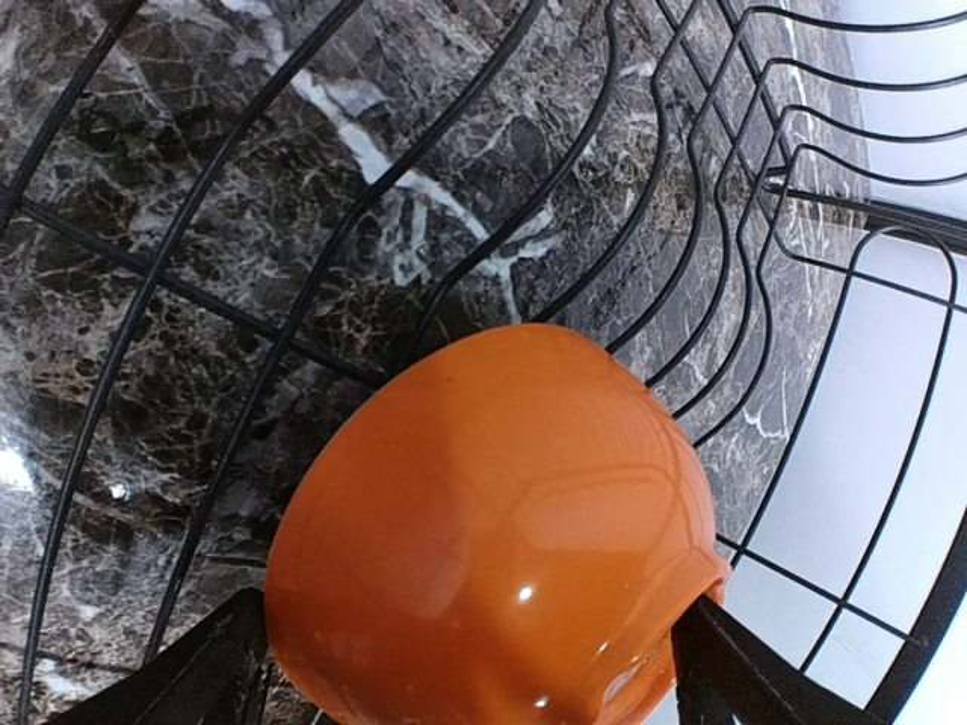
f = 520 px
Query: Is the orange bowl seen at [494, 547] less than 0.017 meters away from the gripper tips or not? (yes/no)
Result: no
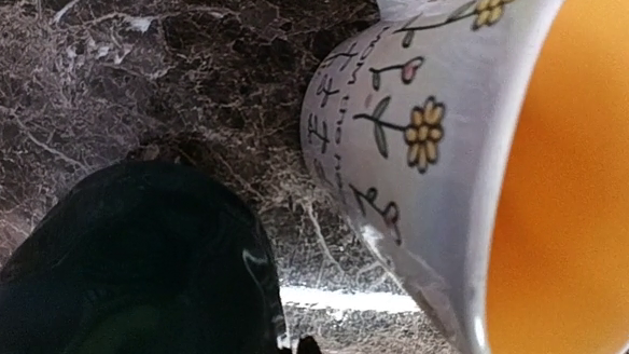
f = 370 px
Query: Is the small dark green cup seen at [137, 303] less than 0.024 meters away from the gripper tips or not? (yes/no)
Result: no
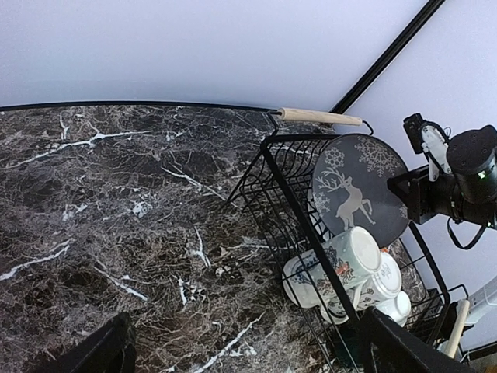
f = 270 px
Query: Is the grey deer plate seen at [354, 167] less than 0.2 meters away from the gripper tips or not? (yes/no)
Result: no
